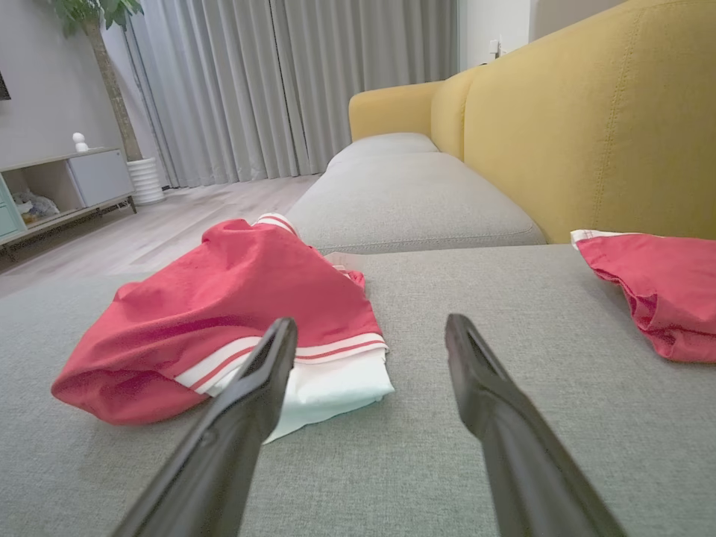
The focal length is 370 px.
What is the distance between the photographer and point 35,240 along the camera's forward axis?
2.514 meters

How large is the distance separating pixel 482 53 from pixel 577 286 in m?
2.615

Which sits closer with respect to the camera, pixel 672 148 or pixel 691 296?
pixel 691 296

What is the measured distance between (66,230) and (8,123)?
75.0 cm

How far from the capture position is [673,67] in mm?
483

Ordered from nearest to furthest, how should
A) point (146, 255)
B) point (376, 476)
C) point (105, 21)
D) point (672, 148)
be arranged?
1. point (376, 476)
2. point (672, 148)
3. point (146, 255)
4. point (105, 21)

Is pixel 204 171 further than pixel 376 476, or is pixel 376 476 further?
pixel 204 171

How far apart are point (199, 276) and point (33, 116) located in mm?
3262

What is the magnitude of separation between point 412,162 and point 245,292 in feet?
3.744

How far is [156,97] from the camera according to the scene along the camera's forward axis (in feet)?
12.216

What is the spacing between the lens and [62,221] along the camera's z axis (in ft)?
7.596

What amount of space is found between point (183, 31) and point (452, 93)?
9.818 ft

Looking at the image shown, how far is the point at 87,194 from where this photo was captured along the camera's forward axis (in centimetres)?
252.1

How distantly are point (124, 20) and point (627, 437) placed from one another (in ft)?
12.651

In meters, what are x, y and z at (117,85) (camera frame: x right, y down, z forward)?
(-1.989, -1.513, 3.146)

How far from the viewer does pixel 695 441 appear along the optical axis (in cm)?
18.2

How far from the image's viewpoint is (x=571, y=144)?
0.612 m

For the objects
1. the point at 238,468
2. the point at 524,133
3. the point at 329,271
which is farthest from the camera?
the point at 524,133

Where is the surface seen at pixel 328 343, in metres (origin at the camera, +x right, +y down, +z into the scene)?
(-0.022, 0.056, 0.270)

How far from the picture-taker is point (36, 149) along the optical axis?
8.340 feet

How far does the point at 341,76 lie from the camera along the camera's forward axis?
11.623 ft

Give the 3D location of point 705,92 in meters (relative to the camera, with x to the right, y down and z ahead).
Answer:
(0.467, -0.238, 0.483)

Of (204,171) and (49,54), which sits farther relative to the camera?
(204,171)
